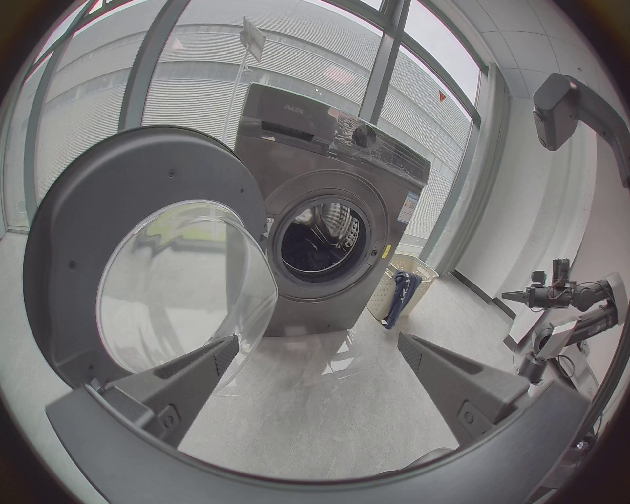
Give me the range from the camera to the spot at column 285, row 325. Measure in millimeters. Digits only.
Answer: 663
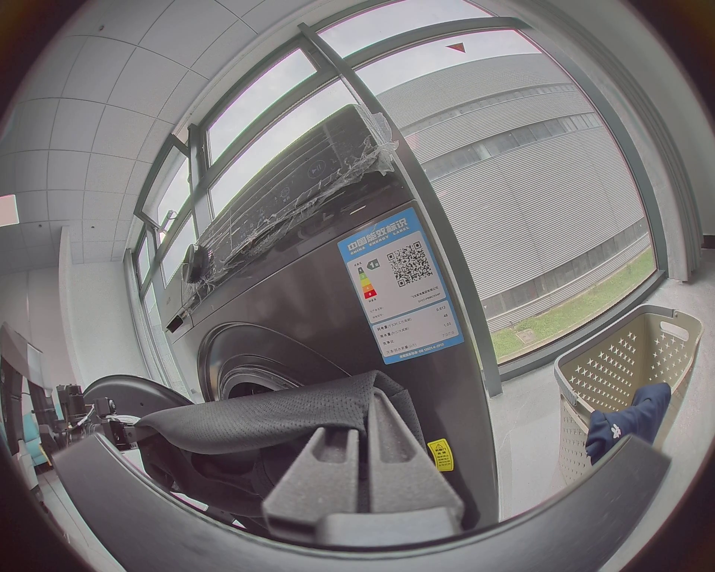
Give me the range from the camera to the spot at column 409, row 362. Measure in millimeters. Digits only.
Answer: 150
